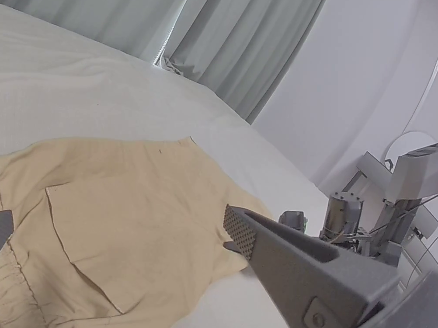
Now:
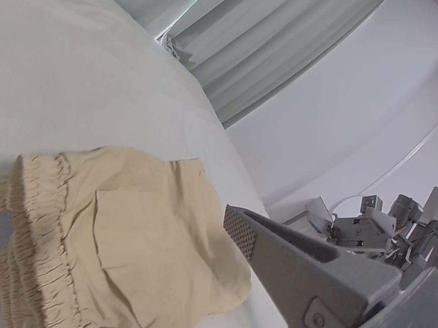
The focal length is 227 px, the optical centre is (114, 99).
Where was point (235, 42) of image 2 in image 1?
[229, 37]
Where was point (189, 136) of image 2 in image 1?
[218, 152]
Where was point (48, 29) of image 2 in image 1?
[50, 105]
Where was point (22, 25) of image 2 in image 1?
[24, 112]
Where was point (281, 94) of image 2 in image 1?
[292, 68]
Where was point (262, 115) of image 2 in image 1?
[282, 96]
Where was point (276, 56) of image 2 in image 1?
[273, 35]
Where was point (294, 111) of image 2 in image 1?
[311, 79]
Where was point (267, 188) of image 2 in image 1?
[315, 162]
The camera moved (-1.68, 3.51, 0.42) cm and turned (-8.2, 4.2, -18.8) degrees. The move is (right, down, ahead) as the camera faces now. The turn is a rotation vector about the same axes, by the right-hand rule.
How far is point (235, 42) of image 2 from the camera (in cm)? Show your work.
In image 1: (229, 37)
Lens distortion: too large to triangulate
Depth by eye ≈ 148.4 cm
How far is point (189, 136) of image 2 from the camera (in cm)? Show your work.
In image 1: (218, 152)
Lens distortion: too large to triangulate
Depth by eye ≈ 62.6 cm
